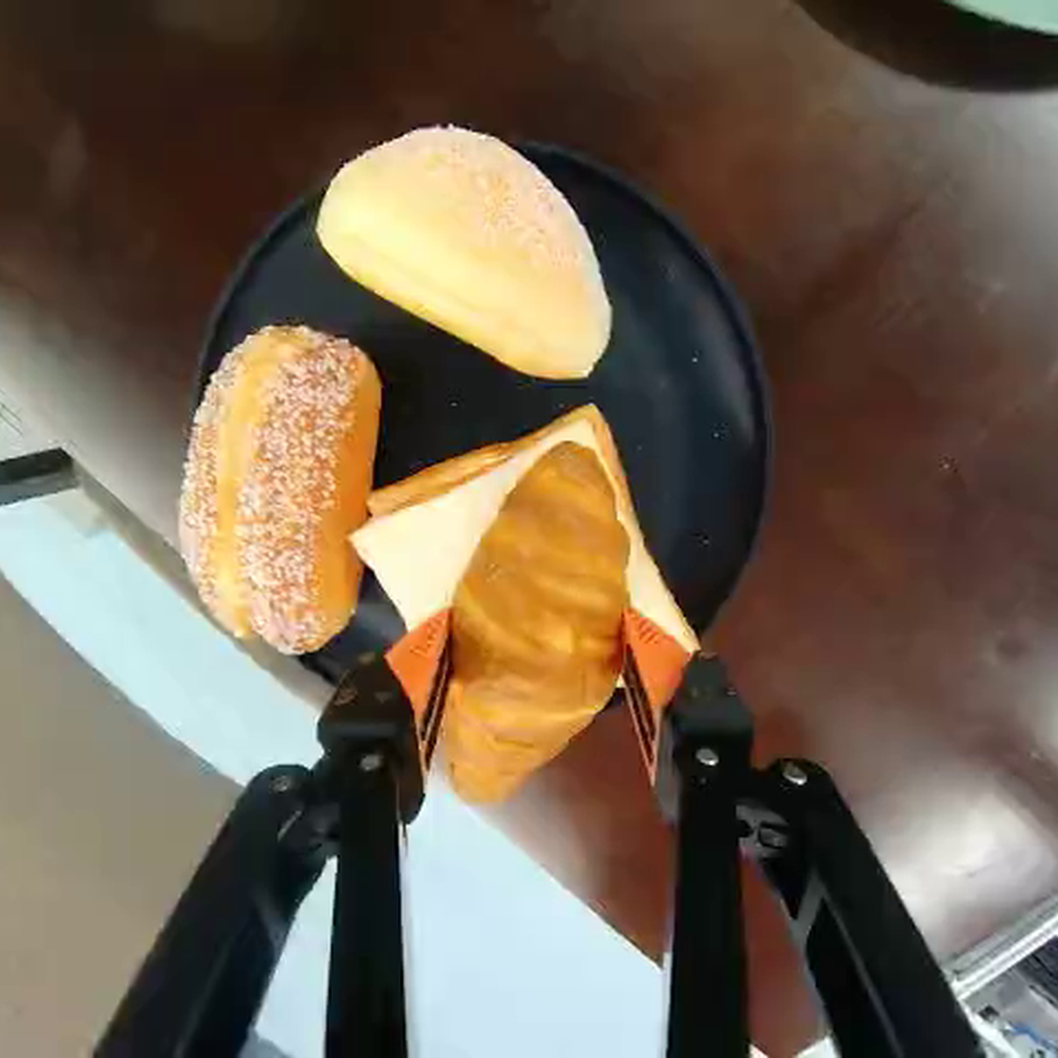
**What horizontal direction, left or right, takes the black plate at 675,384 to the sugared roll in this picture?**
left

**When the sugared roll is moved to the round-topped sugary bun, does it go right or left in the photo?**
right

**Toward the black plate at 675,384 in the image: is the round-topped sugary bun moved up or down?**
down

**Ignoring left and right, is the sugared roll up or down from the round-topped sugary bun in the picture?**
down

